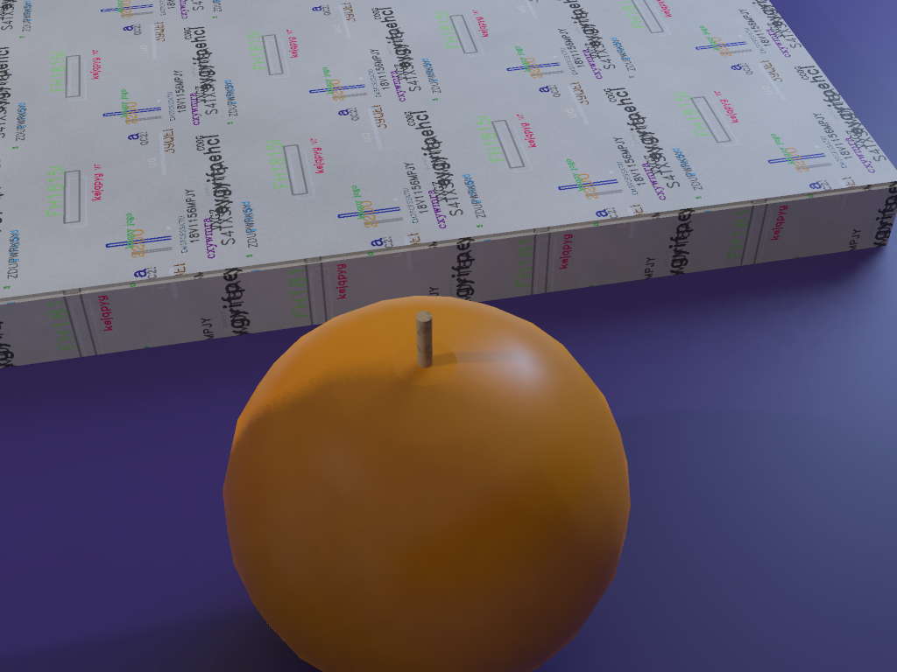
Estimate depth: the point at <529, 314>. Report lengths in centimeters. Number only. 31.2
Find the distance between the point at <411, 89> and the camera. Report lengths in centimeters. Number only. 34.6
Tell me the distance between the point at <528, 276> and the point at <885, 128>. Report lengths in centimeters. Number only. 12.6
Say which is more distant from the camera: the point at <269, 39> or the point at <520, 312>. point at <269, 39>
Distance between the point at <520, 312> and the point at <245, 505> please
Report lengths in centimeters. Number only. 11.8
